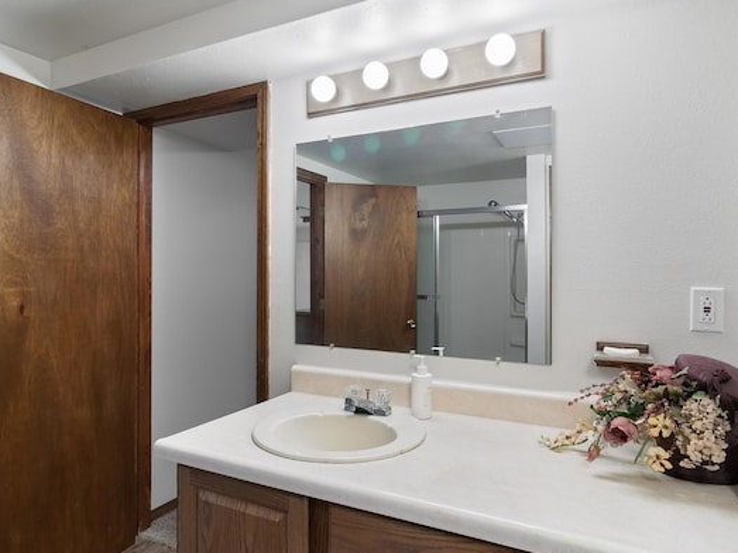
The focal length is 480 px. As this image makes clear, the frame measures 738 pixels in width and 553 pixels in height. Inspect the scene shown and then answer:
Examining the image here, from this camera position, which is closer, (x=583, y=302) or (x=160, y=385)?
(x=583, y=302)

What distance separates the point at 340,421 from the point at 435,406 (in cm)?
30

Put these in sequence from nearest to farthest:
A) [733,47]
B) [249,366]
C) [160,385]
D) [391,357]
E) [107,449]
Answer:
[733,47]
[391,357]
[107,449]
[160,385]
[249,366]

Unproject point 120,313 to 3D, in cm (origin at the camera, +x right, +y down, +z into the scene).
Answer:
(-108, 16, 207)

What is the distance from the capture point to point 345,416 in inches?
57.4

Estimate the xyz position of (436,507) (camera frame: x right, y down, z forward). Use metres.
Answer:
(0.13, 0.43, 0.90)

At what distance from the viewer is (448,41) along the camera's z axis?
1545 millimetres

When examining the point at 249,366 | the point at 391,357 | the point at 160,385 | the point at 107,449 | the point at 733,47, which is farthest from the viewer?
the point at 249,366

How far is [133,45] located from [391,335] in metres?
1.42

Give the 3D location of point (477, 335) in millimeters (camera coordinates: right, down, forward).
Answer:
(340, 185, 1511)

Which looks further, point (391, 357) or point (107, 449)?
point (107, 449)

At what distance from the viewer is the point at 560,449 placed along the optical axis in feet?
3.84

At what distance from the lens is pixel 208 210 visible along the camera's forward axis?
2709mm

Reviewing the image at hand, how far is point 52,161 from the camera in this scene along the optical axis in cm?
180

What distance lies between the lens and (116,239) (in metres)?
2.05

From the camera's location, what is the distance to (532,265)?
1.43m

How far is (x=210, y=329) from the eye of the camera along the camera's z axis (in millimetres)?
2730

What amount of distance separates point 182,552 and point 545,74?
5.37ft

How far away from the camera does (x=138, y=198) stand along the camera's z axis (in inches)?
86.8

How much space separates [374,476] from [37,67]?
2.12 metres

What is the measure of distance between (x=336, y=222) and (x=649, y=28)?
109cm

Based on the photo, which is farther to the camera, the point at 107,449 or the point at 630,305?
the point at 107,449

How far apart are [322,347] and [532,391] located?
751 mm
